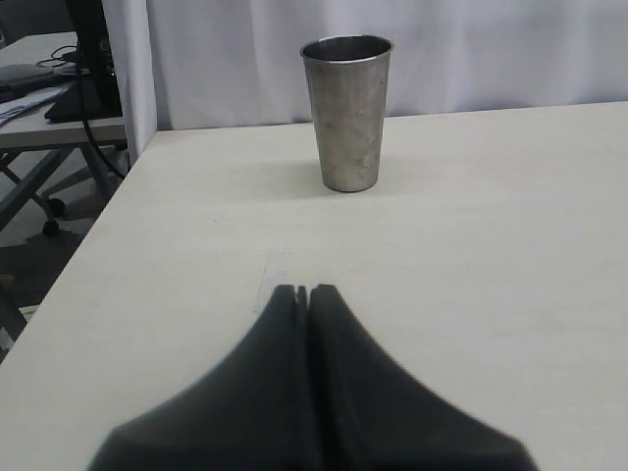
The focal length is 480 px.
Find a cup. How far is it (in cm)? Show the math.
Location: (345, 110)
Endpoints: (331, 188), (348, 35)
Size in pixels = √((348 − 331)² + (188 − 35)²) = 154 px
Real size ≈ 15.9 cm
Depth = focal length × real size / size in pixels = 480 × 15.9 / 154 = 49.6 cm
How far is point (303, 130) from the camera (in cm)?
66.3
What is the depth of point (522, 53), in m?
0.641
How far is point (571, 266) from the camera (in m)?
0.400
